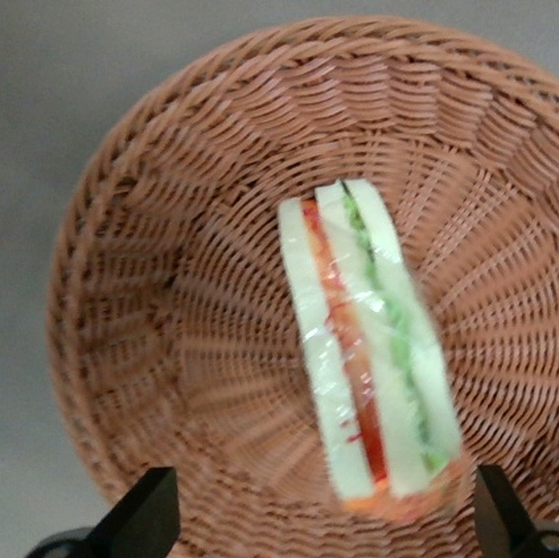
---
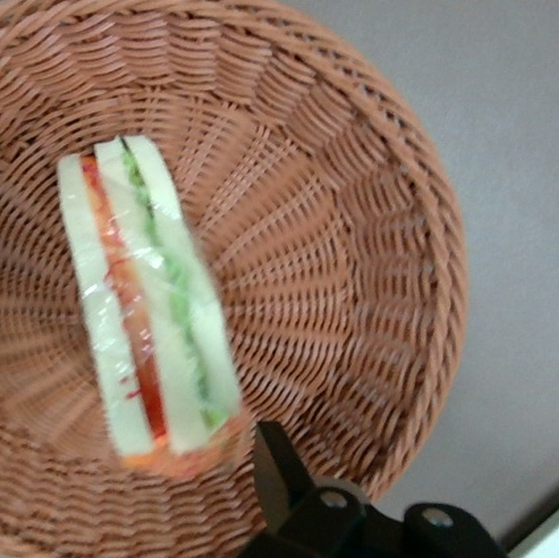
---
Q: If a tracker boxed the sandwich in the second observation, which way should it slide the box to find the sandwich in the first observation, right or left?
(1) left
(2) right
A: (2)
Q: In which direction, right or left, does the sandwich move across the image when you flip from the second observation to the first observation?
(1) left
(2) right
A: (2)
